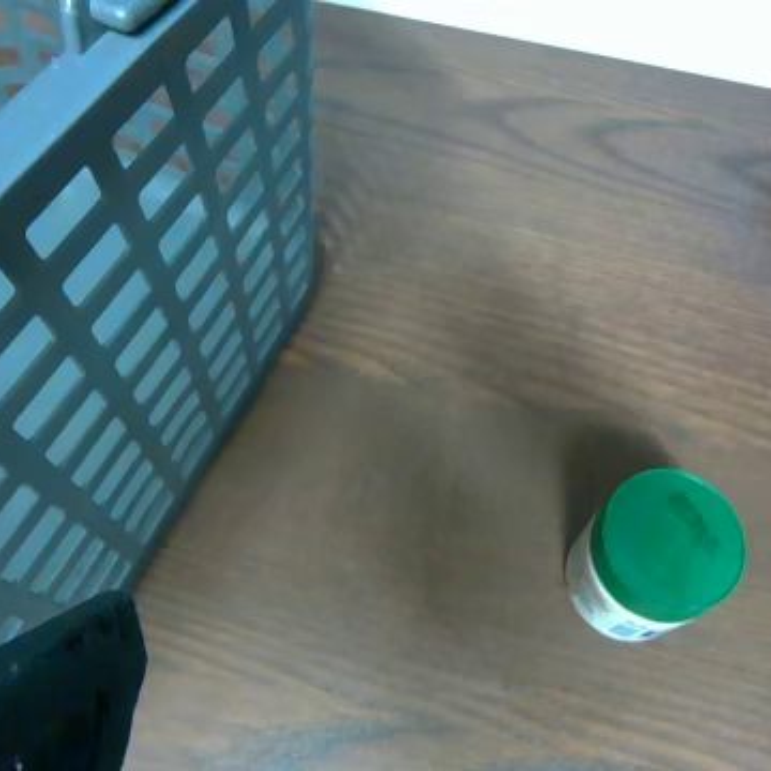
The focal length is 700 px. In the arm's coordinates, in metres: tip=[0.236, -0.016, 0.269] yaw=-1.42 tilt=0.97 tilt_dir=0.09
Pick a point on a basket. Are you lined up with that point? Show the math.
Basket: pixel (46, 328)
Spot straight below the gripper: (412, 733)
Gap right in the image ≈ -0.112 m
Gap up in the image ≈ 0.089 m
Image right, in the arm's axes = (cos(yaw), sin(yaw)) = (cos(-1.42), sin(-1.42)) = (0.150, -0.989)
Image up, in the arm's axes = (-sin(yaw), cos(yaw)) = (0.989, 0.150)
Move = gap right * image right + gap up * image up = -0.112 * (0.150, -0.989) + 0.089 * (0.989, 0.150) = (0.071, 0.124) m
Target = tip + move = (0.236, -0.016) + (0.071, 0.124) = (0.307, 0.108) m
Distance to move = sqrt(0.071^2 + 0.124^2) = 0.143 m
Lined up (within 0.02 m)? 0.143 >= 0.02, so no
